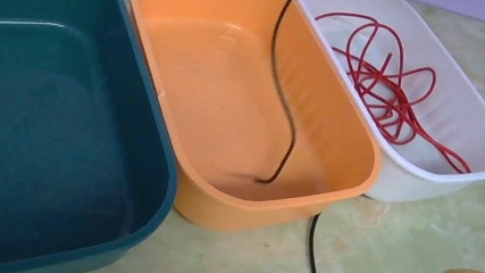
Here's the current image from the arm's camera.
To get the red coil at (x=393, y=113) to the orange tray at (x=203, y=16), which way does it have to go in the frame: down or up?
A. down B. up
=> B
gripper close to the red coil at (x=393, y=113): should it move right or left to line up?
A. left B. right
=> B
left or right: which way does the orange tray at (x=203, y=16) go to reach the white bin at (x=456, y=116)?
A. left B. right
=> B
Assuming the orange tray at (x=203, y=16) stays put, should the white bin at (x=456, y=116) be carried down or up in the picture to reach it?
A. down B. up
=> B
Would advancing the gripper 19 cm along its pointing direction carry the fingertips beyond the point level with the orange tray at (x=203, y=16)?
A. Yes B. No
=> B
